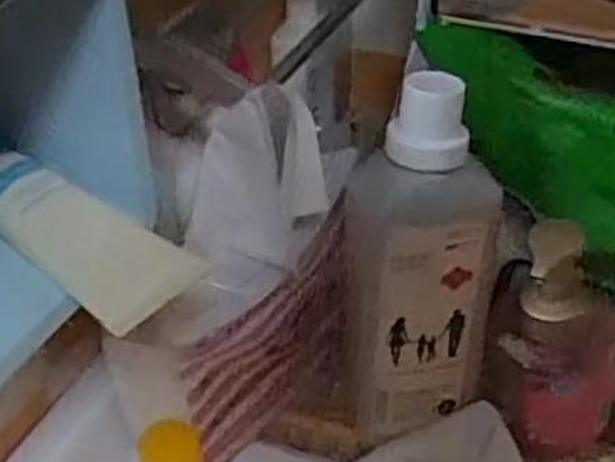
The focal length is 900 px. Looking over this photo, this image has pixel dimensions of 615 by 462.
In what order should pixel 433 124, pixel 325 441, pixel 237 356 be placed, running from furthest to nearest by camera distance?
pixel 325 441
pixel 237 356
pixel 433 124

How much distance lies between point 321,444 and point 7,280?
0.31 meters

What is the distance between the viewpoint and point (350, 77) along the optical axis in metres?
0.53

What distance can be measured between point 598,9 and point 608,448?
0.42 m

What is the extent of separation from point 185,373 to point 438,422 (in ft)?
0.63

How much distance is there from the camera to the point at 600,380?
2.289 feet

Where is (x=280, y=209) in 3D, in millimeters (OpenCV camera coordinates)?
(-17, -13, 562)

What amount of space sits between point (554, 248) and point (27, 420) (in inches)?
14.71

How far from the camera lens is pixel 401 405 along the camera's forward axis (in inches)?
25.32

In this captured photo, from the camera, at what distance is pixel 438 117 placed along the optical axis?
52.6 centimetres

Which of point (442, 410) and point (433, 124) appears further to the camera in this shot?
point (442, 410)

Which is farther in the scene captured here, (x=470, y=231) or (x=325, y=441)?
(x=325, y=441)

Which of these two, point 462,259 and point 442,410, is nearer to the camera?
point 462,259

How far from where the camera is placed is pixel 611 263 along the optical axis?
61.3cm

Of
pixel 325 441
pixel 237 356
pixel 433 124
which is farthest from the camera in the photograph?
pixel 325 441

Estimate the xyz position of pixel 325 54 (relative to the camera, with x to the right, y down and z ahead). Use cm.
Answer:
(1.1, -10.1, 51.9)

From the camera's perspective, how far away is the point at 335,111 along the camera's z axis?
0.56 meters

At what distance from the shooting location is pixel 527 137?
584 millimetres

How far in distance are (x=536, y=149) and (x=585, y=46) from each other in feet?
0.82

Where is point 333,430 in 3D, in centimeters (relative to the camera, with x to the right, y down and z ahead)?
(2.0, 15.2, 68.4)

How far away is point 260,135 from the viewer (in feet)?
1.75

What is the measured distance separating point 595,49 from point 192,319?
45.4 cm

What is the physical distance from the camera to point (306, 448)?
69.2 cm
